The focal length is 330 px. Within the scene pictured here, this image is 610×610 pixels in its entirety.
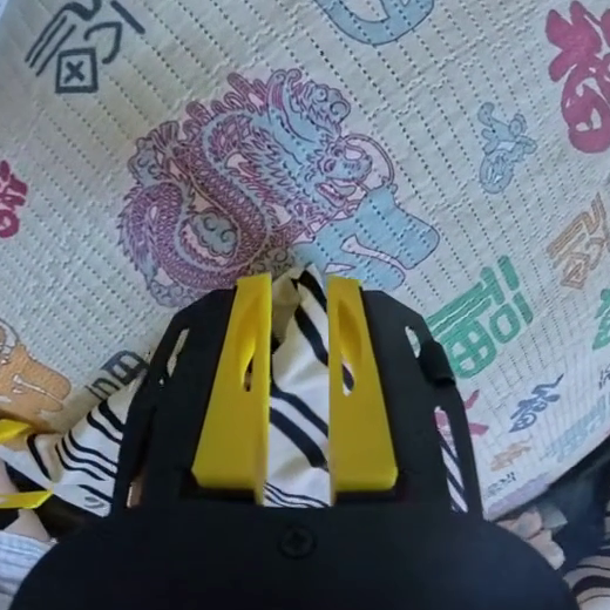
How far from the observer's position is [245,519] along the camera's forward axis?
0.049m

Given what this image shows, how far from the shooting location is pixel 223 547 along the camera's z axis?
0.045 m

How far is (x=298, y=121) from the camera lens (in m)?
0.133

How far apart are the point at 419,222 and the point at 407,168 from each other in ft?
0.097

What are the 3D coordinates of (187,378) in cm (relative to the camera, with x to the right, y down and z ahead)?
(-3.0, 1.9, 7.9)

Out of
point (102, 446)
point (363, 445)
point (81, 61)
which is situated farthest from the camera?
point (102, 446)

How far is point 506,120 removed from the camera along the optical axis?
14.1cm

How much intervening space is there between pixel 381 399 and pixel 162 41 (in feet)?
0.527

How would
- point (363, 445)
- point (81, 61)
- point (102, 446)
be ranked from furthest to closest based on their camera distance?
point (102, 446) > point (81, 61) > point (363, 445)

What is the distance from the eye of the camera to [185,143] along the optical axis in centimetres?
13.1

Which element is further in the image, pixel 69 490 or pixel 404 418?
pixel 69 490

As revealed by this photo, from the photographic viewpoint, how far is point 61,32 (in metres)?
0.092

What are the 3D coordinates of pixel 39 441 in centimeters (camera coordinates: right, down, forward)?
(-21.8, 11.6, 20.6)

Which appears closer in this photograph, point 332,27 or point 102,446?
point 332,27

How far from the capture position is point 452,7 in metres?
0.111

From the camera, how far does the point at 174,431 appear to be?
0.068 m

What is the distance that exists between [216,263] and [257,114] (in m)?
0.074

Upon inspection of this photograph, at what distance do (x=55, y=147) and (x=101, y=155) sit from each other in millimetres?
26

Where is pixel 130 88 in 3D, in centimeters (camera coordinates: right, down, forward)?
(-7.7, -9.4, 11.4)

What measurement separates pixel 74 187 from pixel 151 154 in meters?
0.044

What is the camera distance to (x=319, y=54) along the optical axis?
119 millimetres

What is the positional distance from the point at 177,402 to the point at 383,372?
0.168 ft

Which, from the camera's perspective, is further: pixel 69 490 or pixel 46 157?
pixel 69 490
